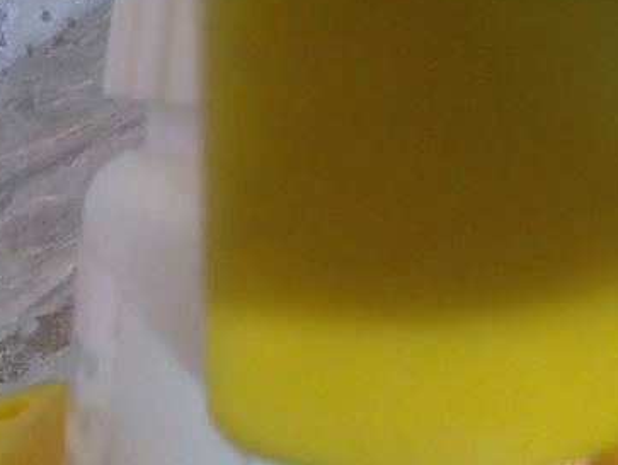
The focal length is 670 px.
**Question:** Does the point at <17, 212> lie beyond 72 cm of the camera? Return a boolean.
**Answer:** False

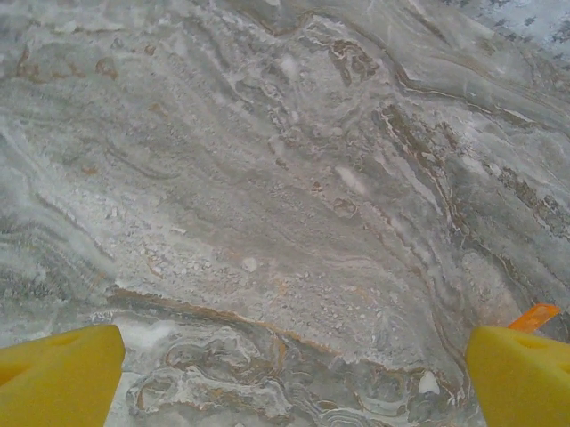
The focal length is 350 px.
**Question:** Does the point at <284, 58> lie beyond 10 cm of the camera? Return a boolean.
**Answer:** True

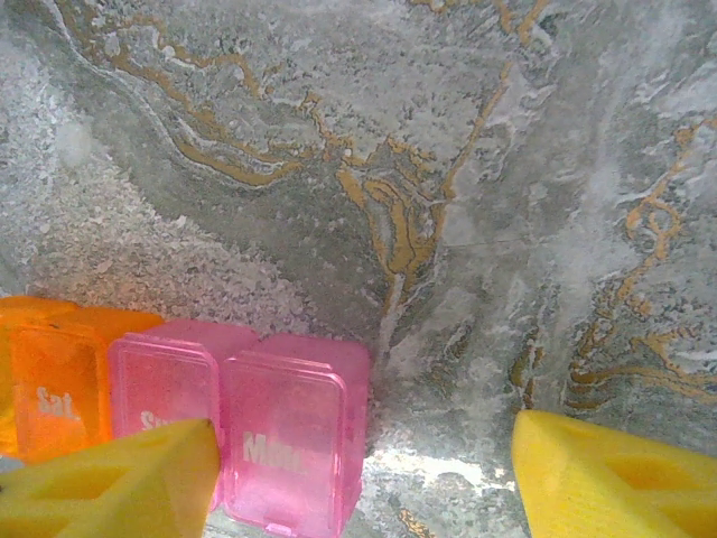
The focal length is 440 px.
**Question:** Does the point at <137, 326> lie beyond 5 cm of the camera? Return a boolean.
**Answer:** True

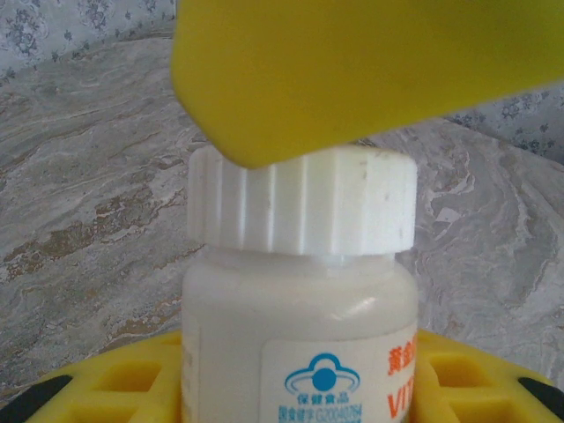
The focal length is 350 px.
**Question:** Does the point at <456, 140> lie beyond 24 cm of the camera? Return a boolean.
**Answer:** True

